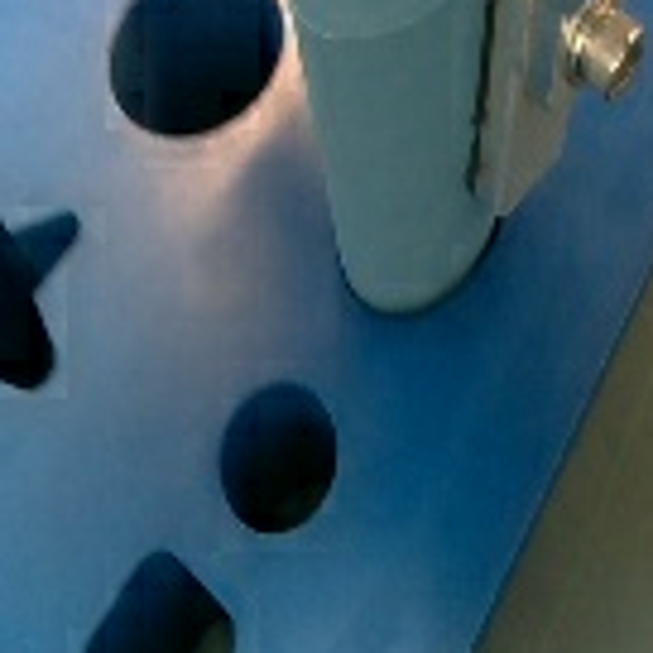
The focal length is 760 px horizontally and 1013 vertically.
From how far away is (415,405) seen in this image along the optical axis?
0.153 meters

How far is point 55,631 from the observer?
147mm

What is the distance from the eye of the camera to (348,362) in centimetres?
15.8

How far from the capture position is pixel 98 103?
188 millimetres

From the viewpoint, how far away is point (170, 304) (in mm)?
167

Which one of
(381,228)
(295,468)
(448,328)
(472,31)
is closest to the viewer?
(472,31)

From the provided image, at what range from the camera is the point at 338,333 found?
0.526ft

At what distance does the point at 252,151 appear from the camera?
0.179 meters

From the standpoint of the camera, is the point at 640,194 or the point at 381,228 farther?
the point at 640,194

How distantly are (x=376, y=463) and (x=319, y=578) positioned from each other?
20 mm

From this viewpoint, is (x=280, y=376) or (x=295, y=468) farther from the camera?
(x=295, y=468)

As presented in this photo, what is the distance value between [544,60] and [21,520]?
11.8 cm

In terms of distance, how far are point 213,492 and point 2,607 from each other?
41 millimetres

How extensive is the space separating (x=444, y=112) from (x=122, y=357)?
0.083 metres

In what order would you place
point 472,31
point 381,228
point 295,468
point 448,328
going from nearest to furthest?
point 472,31 → point 381,228 → point 448,328 → point 295,468

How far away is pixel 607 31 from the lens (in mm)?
105

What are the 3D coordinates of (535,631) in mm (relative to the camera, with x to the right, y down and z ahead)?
(51, 56, 183)

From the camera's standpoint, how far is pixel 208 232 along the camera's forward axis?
0.172 m

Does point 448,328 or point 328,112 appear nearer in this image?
point 328,112

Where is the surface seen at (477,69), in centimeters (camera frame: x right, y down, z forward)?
(2.4, -3.1, 11.8)

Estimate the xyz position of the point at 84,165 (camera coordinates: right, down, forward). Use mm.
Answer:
(-57, -29, 183)

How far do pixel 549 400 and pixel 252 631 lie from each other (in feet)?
0.217

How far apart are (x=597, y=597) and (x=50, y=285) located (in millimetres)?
141
